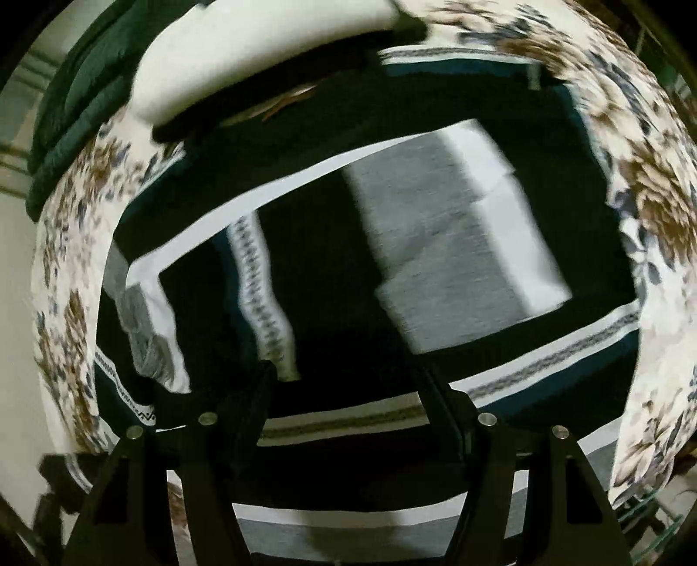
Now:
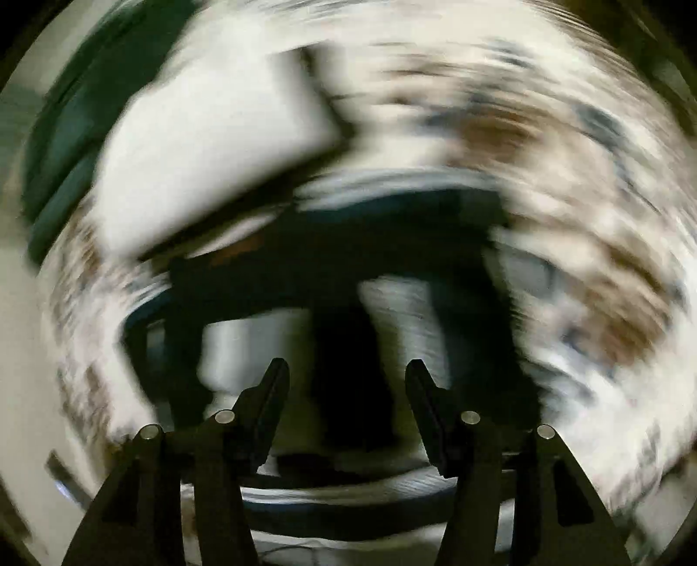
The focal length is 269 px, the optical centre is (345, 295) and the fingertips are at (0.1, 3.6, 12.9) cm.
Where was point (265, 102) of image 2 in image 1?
out of view
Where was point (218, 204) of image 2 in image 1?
[269, 62]
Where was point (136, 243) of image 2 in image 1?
[172, 100]
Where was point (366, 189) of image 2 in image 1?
[434, 54]
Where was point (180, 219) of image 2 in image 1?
[225, 75]
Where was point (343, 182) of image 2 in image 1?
[407, 50]
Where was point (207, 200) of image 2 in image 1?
[258, 57]
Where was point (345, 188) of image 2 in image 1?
[412, 52]
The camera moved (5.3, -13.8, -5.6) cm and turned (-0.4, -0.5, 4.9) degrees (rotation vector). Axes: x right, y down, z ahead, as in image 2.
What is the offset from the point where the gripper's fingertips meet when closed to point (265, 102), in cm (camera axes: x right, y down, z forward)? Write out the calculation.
Same point in image 1: out of view, so can't triangulate
Estimated depth ~ 18.3 cm
Right of the camera ~ -7.0 cm
Down from the camera ~ -17.1 cm
Offset = (right, down, depth) - fingertips = (-7.0, -17.1, 18.3) - (0.1, 3.6, 12.9) = (-7.1, -20.7, 5.4) cm
Between the fingers? no
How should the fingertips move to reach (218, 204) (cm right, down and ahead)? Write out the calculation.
Same point in image 1: (269, 62)
Lens distortion: too large to triangulate
Estimated depth ~ 22.8 cm
Right of the camera ~ -12.4 cm
Down from the camera ~ -8.8 cm
Offset = (right, down, depth) - fingertips = (-12.4, -8.8, 22.8) - (0.1, 3.6, 12.9) = (-12.5, -12.4, 9.9) cm
Between the fingers? no
